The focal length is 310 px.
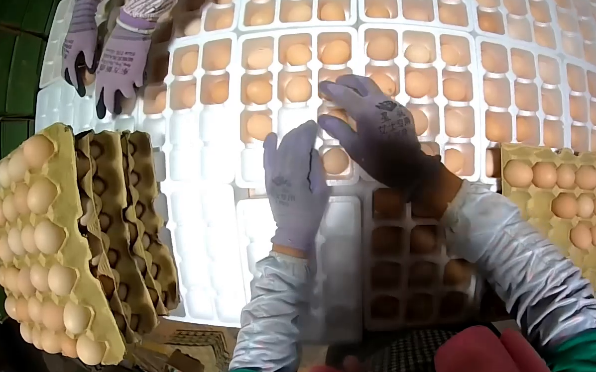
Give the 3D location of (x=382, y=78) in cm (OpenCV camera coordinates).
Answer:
(12.6, -17.2, 44.4)

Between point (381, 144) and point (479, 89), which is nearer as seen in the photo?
point (381, 144)

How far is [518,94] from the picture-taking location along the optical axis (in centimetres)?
38.1

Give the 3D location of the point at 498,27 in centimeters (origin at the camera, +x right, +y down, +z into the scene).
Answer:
(31.1, -27.5, 37.2)

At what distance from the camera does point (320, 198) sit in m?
0.41

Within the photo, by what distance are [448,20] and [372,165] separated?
295 millimetres

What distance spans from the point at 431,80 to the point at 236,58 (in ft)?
1.00

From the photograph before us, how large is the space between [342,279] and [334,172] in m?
0.17

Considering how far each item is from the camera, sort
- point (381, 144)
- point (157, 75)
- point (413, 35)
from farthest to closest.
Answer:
1. point (157, 75)
2. point (413, 35)
3. point (381, 144)

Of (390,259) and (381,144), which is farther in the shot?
(390,259)

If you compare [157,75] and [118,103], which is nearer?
[118,103]

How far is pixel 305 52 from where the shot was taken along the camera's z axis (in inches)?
17.98

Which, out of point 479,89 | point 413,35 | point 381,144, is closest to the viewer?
point 381,144

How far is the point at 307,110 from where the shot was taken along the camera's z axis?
0.43 meters

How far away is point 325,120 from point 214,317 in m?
0.37

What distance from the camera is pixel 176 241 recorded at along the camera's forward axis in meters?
0.48

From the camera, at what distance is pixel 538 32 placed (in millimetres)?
357

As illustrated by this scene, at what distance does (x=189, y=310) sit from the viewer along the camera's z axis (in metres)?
0.49

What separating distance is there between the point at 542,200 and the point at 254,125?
0.46 metres

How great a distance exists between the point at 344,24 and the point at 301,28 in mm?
64

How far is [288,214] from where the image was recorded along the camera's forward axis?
39.5 cm

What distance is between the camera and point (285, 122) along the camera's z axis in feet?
1.44

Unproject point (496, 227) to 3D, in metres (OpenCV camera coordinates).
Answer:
(0.187, 0.037, 0.244)
